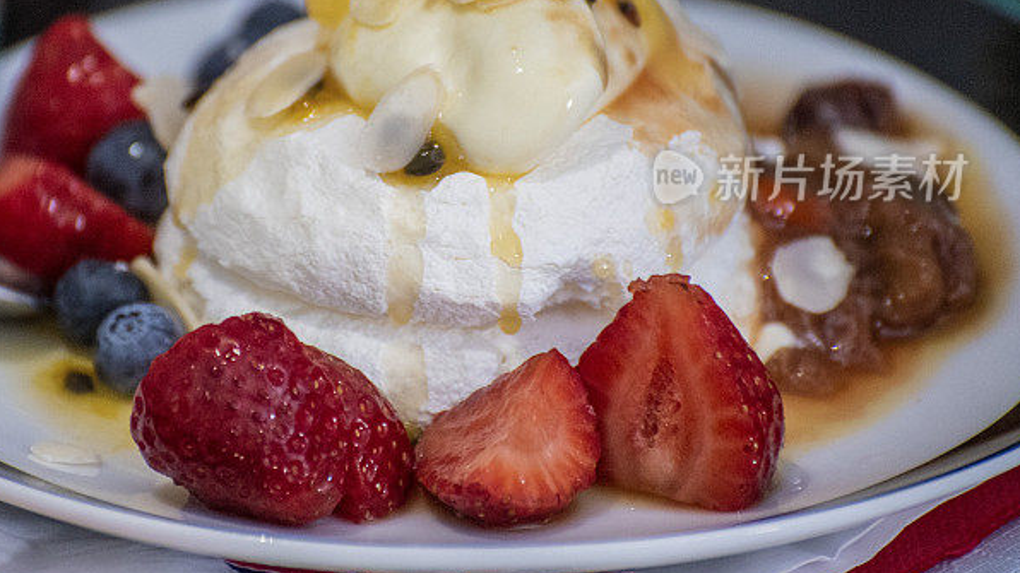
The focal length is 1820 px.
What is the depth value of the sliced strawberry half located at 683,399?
around 256mm
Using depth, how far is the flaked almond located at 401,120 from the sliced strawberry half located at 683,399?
around 65mm
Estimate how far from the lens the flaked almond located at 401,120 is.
around 289mm
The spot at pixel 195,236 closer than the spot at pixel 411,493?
nope
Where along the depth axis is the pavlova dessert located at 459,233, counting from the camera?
around 287mm
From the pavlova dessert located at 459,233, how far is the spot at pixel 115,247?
around 66mm
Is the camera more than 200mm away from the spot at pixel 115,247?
yep
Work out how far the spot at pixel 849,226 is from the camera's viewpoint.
around 316mm
